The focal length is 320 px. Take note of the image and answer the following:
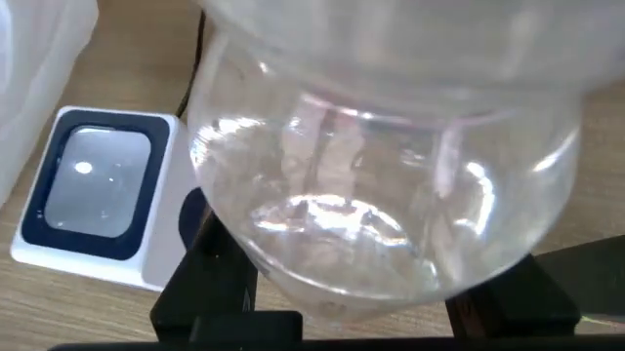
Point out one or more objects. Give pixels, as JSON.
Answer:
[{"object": "white scanner", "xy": [93, 195]}]

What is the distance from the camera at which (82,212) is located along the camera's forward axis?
0.640 ft

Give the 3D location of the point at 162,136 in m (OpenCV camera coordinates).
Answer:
(-0.097, -0.025, 0.206)

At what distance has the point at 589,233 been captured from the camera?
0.213 meters

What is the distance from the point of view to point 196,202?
0.764 ft

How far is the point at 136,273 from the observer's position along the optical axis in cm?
18.6

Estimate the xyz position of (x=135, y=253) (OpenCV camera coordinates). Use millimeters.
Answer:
(-105, 48, 188)

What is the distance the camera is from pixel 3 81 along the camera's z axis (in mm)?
253

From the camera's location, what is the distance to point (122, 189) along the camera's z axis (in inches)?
7.80

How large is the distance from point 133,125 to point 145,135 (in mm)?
11

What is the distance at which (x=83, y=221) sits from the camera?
19.4cm

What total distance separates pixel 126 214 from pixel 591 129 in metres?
0.334

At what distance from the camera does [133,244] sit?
19.0 cm
